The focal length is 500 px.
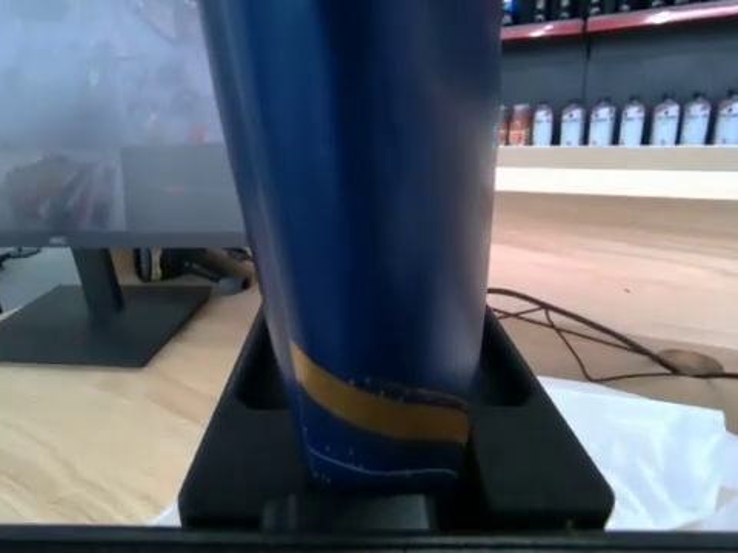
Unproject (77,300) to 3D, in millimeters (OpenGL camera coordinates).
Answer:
(-360, -30, -593)

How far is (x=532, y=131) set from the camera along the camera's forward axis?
71.43 inches

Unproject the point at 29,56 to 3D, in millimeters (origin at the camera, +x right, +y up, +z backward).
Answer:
(-339, 221, -475)

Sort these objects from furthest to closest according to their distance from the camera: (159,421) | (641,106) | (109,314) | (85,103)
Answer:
1. (641,106)
2. (109,314)
3. (85,103)
4. (159,421)

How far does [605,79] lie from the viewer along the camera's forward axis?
1832mm

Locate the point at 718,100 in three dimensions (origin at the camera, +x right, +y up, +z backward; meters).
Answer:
(1.140, 0.577, -1.729)

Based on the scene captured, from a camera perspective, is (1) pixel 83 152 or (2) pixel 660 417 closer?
(2) pixel 660 417

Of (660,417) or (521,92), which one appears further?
(521,92)

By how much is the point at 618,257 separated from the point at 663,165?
0.12m

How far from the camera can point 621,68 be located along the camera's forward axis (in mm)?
1797

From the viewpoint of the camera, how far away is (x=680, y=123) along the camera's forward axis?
1.70 meters

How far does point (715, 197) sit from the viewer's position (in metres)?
0.34

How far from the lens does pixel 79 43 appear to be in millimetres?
462

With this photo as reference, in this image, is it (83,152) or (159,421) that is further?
(83,152)

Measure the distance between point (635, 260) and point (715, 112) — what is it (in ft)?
5.34

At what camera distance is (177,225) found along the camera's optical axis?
0.47m

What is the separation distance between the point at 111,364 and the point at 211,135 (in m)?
0.24

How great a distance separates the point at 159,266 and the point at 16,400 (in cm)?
26.6

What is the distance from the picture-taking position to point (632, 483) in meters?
0.20

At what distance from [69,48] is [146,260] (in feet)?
0.89

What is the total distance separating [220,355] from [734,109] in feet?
5.80

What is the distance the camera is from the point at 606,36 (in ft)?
5.81

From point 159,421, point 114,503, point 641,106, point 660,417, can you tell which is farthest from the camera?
point 641,106
